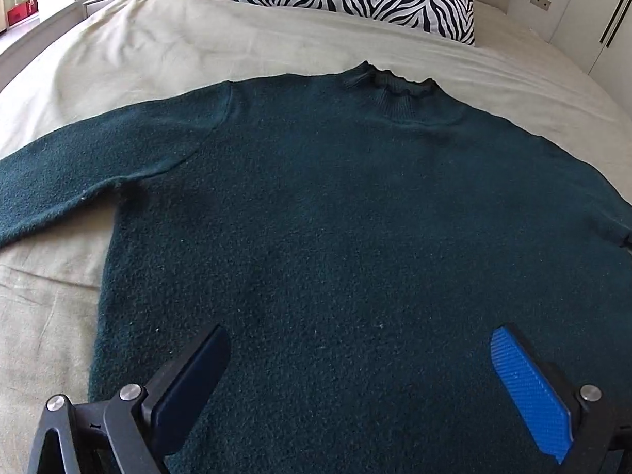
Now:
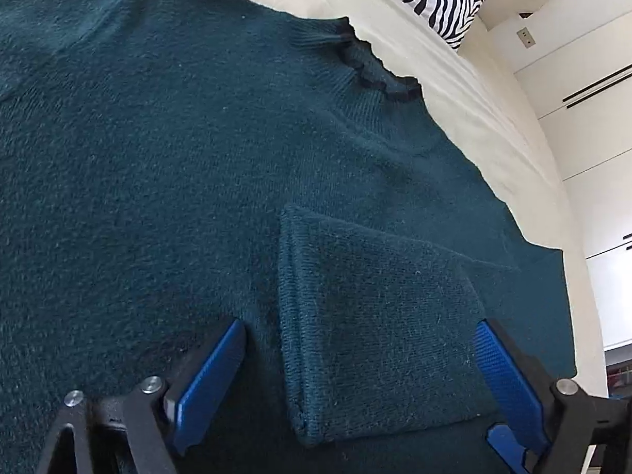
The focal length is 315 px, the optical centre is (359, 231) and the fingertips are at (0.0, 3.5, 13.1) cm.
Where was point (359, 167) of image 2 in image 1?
[408, 139]
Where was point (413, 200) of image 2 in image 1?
[455, 149]
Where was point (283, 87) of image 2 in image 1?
[345, 113]
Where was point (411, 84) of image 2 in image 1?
[430, 84]
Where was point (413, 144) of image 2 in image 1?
[445, 118]
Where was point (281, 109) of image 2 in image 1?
[349, 123]
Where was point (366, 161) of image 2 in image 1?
[411, 135]
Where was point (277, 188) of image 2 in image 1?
[360, 158]
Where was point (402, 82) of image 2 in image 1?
[423, 85]
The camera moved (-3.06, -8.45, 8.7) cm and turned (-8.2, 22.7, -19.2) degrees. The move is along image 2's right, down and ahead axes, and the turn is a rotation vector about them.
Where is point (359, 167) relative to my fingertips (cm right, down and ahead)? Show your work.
Match in image 1: (408, 139)
Lens distortion: small
Corrected for the turn = (408, 139) rotated by (8.2, -22.7, 19.2) degrees = (320, 90)
Shift in y = 90 - 167 = -77 px
Pixels from centre = 90 - 231 = -141 px
Depth = (focal length * move down - pixels from centre * move ahead) / shift = (315 * (-8.45) - (-141) * 8.7) / (-77) = (-2661.75 - (-1226.7)) / (-77) = -1435.05 / (-77) = 18.6 cm
Right of the camera = (x - centre x) * depth / focal length = (359 - 359) * 18.6 / 315 = 0.0 cm
Down from the camera = (y - centre y) * depth / focal length = (167 - 231) * 18.6 / 315 = -3.8 cm
Offset = (right, down, depth) - fingertips = (0.0, -3.8, 18.6) - (0.0, 3.5, 13.1) = (0.0, -7.3, 5.5) cm
Is that point where the fingertips would close? no
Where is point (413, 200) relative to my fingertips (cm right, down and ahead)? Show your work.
Match in image 1: (455, 149)
Lens distortion: small
Corrected for the turn = (455, 149) rotated by (8.2, -22.7, 19.2) degrees = (359, 121)
Shift in y = 121 - 200 = -79 px
Pixels from centre = 121 - 231 = -110 px
Depth = (focal length * move down - pixels from centre * move ahead) / shift = (315 * (-8.45) - (-110) * 8.7) / (-79) = (-2661.75 - (-957)) / (-79) = -1704.75 / (-79) = 21.6 cm
Right of the camera = (x - centre x) * depth / focal length = (413 - 359) * 21.6 / 315 = 3.7 cm
Down from the camera = (y - centre y) * depth / focal length = (200 - 231) * 21.6 / 315 = -2.1 cm
Offset = (right, down, depth) - fingertips = (3.7, -2.1, 21.6) - (0.0, 3.5, 13.1) = (3.7, -5.6, 8.5) cm
Is that point where the fingertips would close? no
